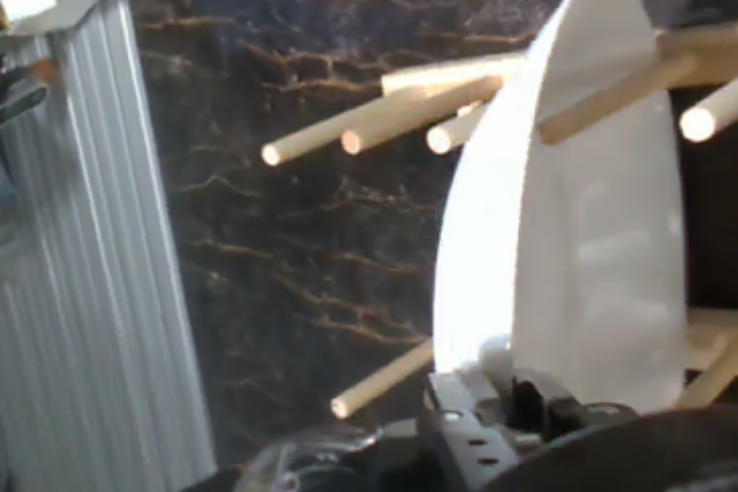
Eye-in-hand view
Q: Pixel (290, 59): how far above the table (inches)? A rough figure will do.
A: Its height is 0 inches.
